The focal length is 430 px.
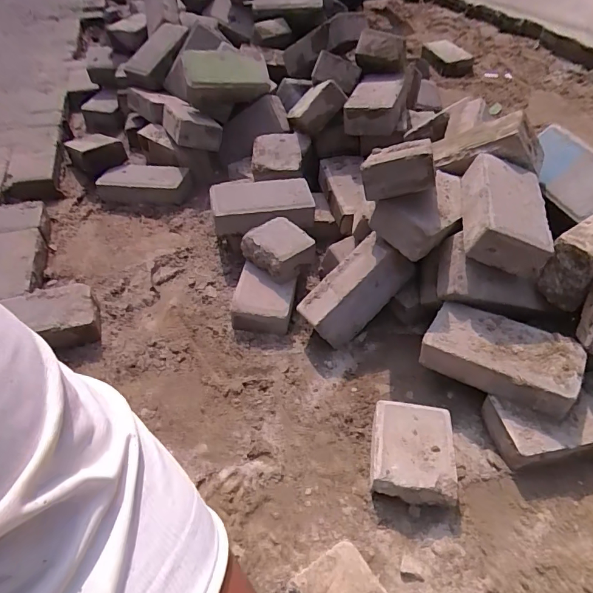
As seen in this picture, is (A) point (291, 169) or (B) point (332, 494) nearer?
(B) point (332, 494)

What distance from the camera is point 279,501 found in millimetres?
590

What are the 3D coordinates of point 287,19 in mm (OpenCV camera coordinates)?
(-24, -766, 1193)

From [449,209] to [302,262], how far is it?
0.267m

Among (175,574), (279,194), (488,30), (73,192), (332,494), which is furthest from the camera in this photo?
(488,30)

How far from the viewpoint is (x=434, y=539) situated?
1.820ft

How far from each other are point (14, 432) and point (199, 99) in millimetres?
1063

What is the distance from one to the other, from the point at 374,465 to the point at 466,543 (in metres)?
0.147

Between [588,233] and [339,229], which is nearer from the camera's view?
[588,233]

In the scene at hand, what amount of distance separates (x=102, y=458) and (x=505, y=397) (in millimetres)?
587

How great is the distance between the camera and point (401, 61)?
0.950 metres

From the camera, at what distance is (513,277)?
643mm

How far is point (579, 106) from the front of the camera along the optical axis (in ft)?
4.032

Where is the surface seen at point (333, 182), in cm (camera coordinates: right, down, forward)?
(8.1, -24.7, 93.7)

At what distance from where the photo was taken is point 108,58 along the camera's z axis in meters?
1.334

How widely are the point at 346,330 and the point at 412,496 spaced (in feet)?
0.963

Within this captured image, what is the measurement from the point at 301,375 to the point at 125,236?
1.758 feet

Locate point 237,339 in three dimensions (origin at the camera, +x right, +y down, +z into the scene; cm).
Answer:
(-10.7, 7.9, 78.1)

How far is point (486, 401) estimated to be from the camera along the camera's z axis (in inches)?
25.42

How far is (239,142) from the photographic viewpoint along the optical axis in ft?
3.519

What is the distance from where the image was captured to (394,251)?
710 millimetres

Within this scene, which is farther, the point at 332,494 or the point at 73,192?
the point at 73,192

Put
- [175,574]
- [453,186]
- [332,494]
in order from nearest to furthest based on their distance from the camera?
[175,574], [332,494], [453,186]
